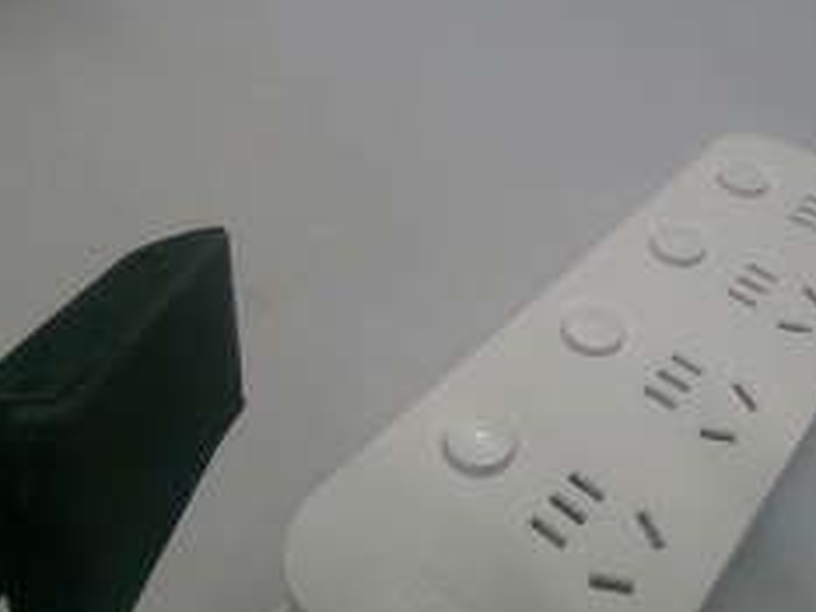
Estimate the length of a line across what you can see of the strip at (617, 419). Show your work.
Real span ≈ 6.7 cm
Edges: (524, 313), (732, 550)
Span in pixels = √((732 − 524)² + (550 − 313)²) = 315 px
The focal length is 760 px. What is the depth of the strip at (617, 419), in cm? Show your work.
Distance = focal length × real span ÷ span in pixels = 760 × 6.7 ÷ 315 = 16.2 cm
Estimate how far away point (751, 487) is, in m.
0.150
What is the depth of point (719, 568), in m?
0.137
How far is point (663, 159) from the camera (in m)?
0.295
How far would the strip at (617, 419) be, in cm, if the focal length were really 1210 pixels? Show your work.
Distance = focal length × real span ÷ span in pixels = 1210 × 6.7 ÷ 315 = 25.7 cm
